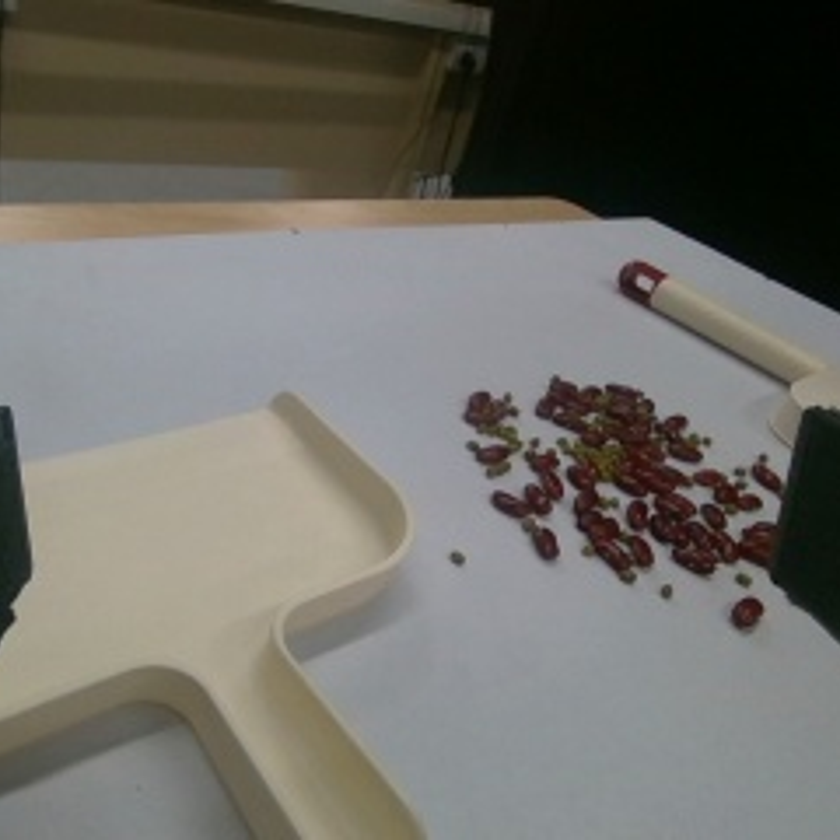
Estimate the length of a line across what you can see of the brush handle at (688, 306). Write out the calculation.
True span ≈ 13.6 cm
Edges: (621, 270), (812, 374)
Span in the image = √((812 − 621)² + (374 − 270)²) = 217 px
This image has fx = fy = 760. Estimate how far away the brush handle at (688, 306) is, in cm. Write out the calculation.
Distance from the camera = focal length × true span ÷ span in the image = 760 × 13.6 ÷ 217 = 47.6 cm
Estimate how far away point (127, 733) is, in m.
0.19
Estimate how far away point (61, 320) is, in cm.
34.5
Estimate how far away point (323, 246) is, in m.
0.49
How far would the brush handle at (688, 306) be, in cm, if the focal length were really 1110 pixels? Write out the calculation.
Distance from the camera = focal length × true span ÷ span in the image = 1110 × 13.6 ÷ 217 = 69.6 cm
